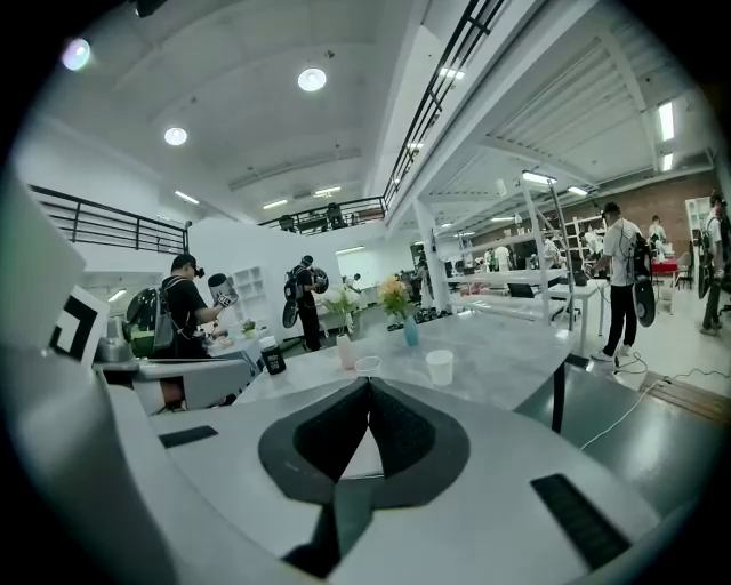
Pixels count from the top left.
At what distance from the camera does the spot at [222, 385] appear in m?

0.12 m

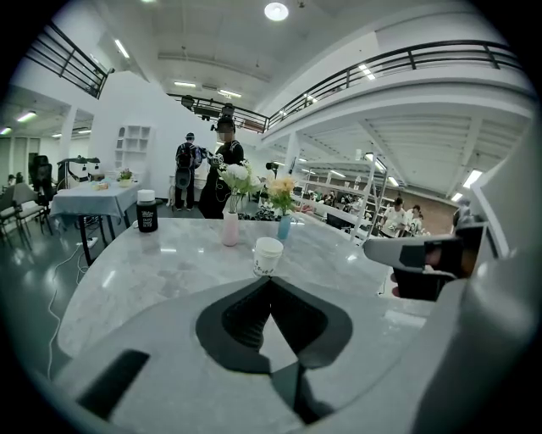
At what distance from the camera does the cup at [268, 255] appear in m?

0.30 m

